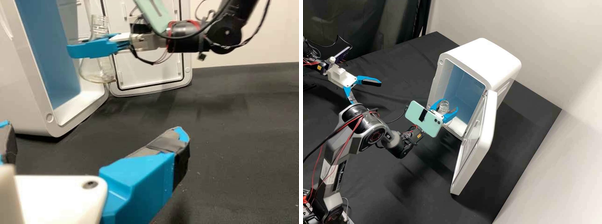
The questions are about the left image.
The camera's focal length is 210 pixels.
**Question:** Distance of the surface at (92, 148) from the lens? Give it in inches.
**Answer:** It's roughly 15.9 in from the lens.

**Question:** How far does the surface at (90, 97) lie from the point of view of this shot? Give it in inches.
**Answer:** Maybe 23.6 in.

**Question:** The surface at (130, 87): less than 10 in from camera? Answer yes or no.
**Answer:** no

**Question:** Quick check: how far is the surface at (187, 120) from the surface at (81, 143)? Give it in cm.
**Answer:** It comes to 22.9 cm.

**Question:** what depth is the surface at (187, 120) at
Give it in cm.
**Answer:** 45.7 cm, roughly.

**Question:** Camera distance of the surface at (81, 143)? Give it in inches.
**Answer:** The camera is 16.8 in from the surface at (81, 143).

